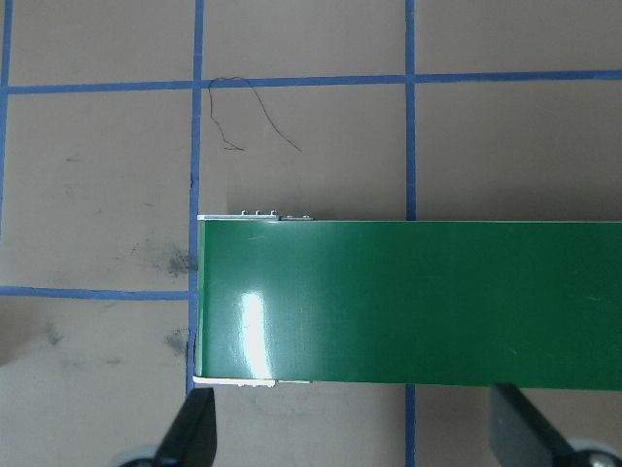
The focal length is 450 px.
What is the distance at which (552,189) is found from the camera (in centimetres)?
47.9

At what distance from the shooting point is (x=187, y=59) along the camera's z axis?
0.522 m

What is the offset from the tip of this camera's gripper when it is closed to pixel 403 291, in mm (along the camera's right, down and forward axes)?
(70, -4, 256)

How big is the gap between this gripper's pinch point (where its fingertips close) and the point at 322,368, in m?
0.267

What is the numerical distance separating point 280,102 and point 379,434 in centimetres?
38.0

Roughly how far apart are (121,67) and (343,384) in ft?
1.458

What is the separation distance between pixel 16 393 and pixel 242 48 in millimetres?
479

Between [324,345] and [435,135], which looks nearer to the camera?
[324,345]

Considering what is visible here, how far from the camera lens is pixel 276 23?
515mm

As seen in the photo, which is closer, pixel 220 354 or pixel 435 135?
pixel 220 354

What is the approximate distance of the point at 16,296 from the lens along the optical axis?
20.71 inches

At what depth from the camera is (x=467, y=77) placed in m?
0.493

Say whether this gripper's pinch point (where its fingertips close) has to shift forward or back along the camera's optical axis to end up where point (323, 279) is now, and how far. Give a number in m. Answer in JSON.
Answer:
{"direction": "forward", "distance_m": 0.263}

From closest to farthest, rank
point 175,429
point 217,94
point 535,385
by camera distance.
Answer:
point 175,429 < point 535,385 < point 217,94

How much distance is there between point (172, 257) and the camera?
512 millimetres

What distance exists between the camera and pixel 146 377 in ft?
1.664

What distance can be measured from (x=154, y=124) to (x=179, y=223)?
12.0 cm

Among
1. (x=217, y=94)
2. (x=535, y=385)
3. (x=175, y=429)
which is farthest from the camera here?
(x=217, y=94)

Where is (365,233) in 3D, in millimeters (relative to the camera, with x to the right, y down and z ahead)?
(48, 0, 422)

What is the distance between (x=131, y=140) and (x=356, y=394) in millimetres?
384

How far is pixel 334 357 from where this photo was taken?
41.8 cm

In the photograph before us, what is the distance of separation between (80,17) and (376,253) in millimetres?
454

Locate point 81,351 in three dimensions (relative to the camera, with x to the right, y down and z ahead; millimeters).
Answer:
(-269, 137, 515)

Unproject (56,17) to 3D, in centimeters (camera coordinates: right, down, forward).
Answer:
(-31.2, -25.9, 54.0)

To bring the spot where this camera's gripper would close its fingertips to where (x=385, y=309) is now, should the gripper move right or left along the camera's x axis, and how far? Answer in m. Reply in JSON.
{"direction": "right", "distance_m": 0.053}

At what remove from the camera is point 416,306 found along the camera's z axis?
41.5cm
